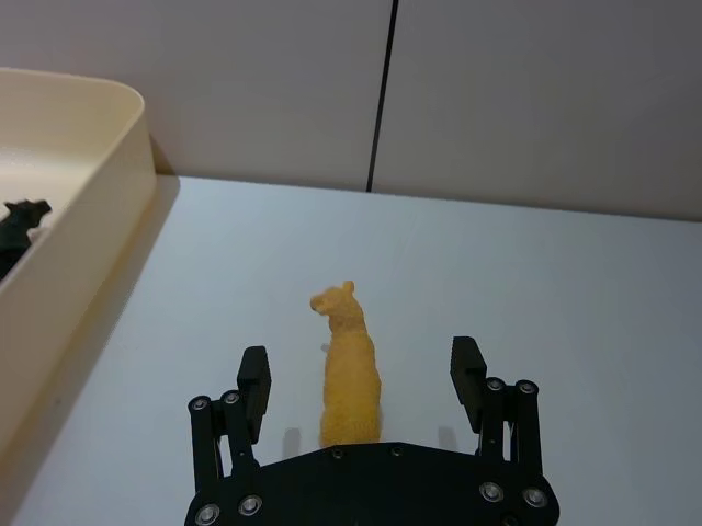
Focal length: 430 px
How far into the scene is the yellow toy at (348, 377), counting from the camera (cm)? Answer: Roughly 20.2 centimetres.
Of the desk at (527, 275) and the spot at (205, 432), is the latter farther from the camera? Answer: No
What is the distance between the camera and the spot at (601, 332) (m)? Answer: Somewhere near 0.304 metres.
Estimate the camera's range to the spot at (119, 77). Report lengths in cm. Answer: Looks like 33.2 centimetres.
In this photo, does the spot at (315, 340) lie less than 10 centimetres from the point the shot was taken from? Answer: No
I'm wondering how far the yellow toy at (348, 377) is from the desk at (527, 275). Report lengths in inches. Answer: About 8.0 inches.
